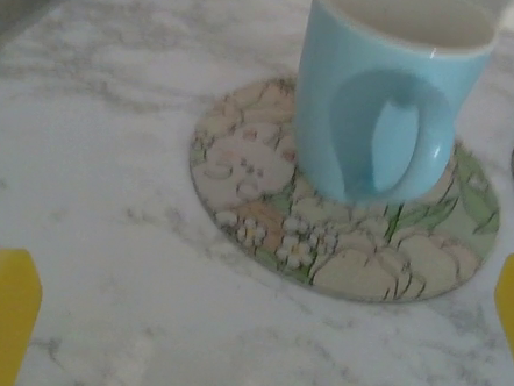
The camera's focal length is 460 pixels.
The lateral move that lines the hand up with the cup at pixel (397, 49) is 1.9 inches to the right.
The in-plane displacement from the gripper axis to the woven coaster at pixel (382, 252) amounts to 2.2 inches to the right and 3.6 inches down.
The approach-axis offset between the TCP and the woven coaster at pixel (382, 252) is 4.0 inches.
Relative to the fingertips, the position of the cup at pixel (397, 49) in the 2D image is higher.
